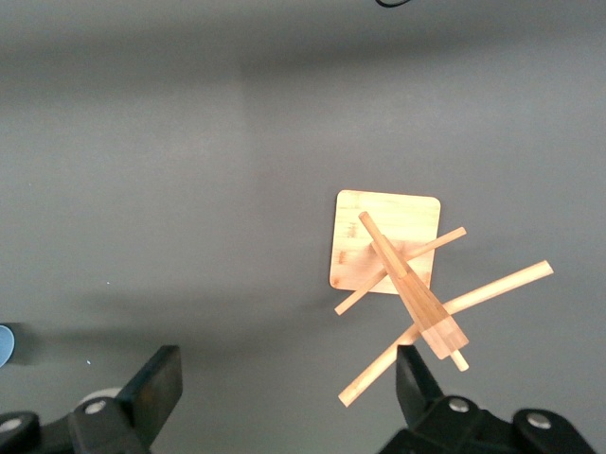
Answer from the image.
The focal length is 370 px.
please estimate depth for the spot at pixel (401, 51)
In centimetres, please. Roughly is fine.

Looks like 56 cm.

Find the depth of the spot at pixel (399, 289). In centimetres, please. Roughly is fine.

Its depth is about 35 cm.

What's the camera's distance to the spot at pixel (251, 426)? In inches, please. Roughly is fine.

26 in.

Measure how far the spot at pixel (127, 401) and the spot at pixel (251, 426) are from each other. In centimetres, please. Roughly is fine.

Just about 62 cm.

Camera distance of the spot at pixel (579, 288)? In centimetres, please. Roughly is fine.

The depth is 60 cm.

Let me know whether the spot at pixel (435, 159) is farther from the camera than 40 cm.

yes

